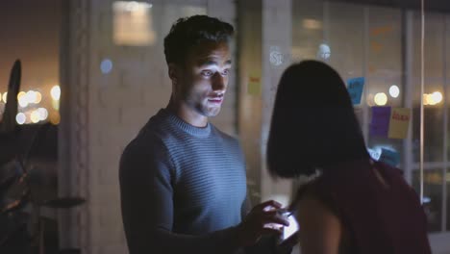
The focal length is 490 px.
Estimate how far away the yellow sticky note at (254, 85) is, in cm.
316.4
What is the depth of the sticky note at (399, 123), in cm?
246.5
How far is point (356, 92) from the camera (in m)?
2.189
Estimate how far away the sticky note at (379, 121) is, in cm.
258.0
